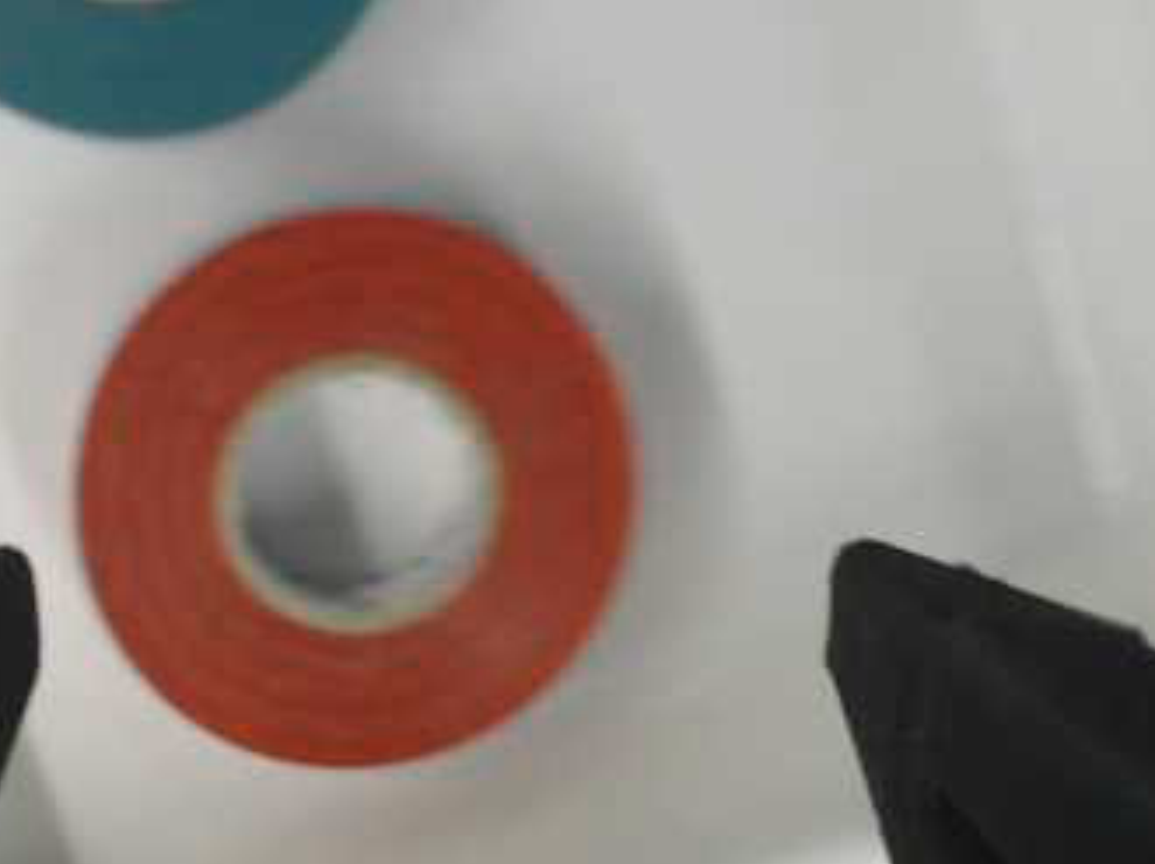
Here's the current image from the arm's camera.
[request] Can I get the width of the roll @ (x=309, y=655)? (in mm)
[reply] It's about 73mm across.
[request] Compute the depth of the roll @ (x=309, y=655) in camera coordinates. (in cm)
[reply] I'd estimate 30.0cm.
